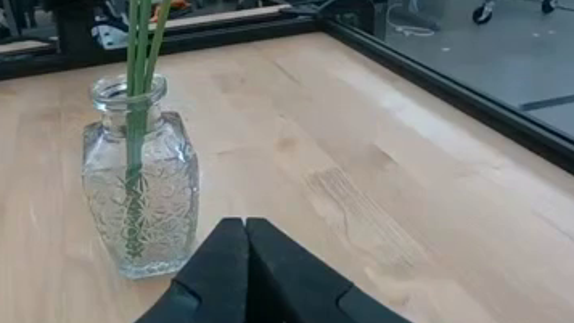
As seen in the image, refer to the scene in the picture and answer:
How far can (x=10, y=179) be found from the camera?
43.7 centimetres

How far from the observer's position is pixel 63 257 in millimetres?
348

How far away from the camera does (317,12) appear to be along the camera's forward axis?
2.628 feet

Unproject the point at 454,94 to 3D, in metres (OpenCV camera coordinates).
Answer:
(0.166, -0.069, 0.564)

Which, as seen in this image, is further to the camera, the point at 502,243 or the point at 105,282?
the point at 502,243

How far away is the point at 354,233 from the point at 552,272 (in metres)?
0.12

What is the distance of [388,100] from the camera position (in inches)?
22.70

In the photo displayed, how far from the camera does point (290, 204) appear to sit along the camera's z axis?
0.41m

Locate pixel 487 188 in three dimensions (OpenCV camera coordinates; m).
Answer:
(0.150, 0.020, 0.428)

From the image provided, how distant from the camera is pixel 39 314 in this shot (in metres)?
0.30

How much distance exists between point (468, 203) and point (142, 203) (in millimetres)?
245

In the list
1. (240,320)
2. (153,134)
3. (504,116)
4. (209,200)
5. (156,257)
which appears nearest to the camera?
(240,320)

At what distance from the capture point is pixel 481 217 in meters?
0.40

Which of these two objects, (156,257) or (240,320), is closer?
(240,320)

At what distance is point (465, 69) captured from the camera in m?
2.99

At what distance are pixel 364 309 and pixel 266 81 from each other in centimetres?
57.2

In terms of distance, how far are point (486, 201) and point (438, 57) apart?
2918 millimetres

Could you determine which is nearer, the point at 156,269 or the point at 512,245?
the point at 156,269

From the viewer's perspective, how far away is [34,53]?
0.69 m

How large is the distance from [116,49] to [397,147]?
0.42 meters

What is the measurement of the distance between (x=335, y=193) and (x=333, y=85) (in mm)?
224

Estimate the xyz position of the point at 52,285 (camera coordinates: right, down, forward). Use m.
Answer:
(-0.154, 0.082, 0.324)

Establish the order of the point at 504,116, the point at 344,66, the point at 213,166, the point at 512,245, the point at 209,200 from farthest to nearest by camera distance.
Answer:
the point at 344,66 → the point at 504,116 → the point at 213,166 → the point at 209,200 → the point at 512,245
